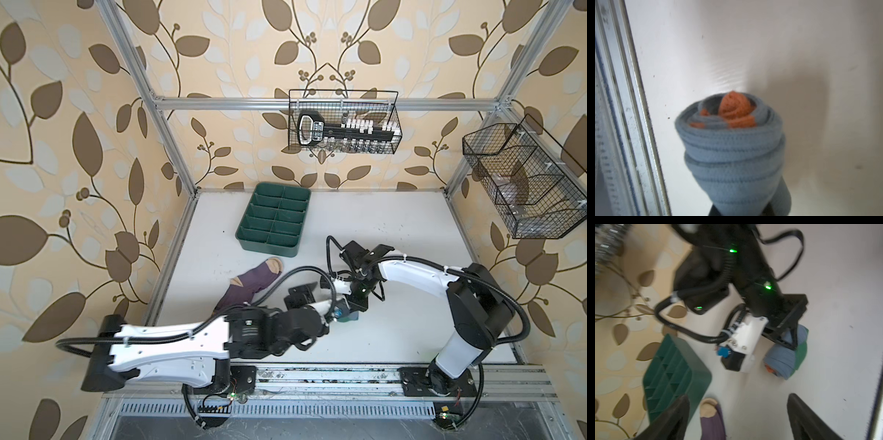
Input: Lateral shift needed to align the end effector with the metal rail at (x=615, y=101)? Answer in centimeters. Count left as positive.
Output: +17.7
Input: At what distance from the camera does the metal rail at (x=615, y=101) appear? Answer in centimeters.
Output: 18.9
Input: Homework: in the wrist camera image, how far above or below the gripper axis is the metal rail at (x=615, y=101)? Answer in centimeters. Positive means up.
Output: +1.7
